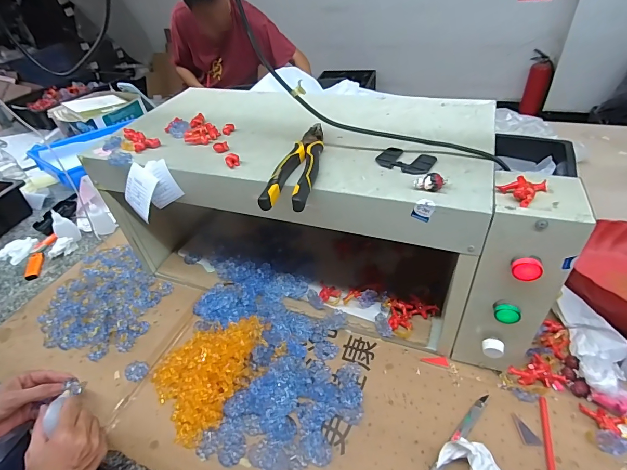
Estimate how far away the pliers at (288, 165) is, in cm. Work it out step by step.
Edge pixels: (318, 123), (268, 210)
Real size parallel to the image plane ≈ 12.5 cm
Apparent size = √((318 - 268)² + (210 - 123)²) = 100 px
Focal length ≈ 350 px
Distance = focal length × real size / apparent size = 350 × 12.5 / 100 = 43.8 cm
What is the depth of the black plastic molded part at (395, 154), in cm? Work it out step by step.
Edge pixels: (377, 156), (432, 167)
Real size parallel to the image plane ≈ 6.9 cm
Apparent size = √((432 - 377)² + (167 - 156)²) = 56 px
Distance = focal length × real size / apparent size = 350 × 6.9 / 56 = 43.1 cm
